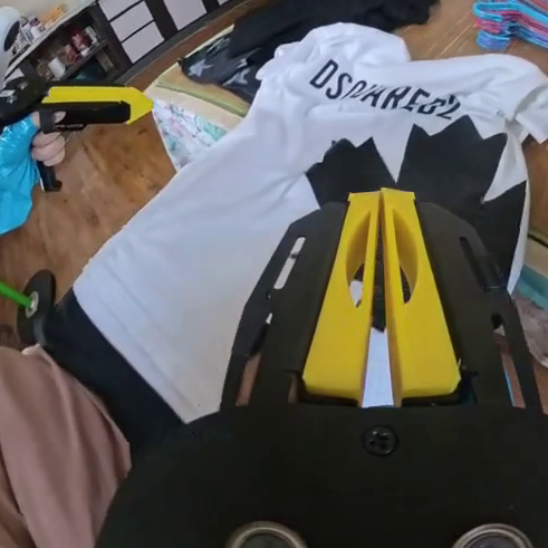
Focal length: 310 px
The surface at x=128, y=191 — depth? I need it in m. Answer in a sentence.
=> I'd say 1.669 metres.
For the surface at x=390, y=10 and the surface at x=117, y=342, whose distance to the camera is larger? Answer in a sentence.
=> The surface at x=390, y=10 is further.
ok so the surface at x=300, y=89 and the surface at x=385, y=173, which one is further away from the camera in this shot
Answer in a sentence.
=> The surface at x=300, y=89 sits farther back.
